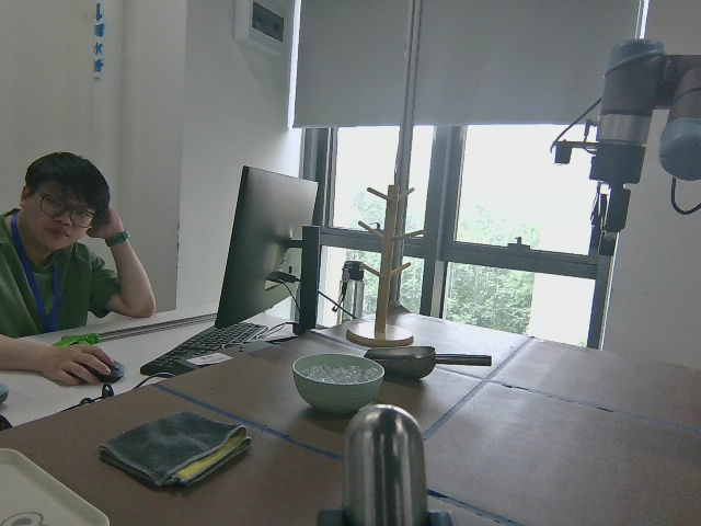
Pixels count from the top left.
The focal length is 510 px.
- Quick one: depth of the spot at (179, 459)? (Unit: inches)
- 21.1 inches
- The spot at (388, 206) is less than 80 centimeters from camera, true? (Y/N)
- N
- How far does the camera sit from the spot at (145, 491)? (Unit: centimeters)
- 49.9 centimeters
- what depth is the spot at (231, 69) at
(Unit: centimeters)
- 250.4 centimeters
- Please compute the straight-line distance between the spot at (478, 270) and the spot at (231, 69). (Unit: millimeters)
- 1646 millimeters
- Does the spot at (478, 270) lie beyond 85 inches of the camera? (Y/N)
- Y
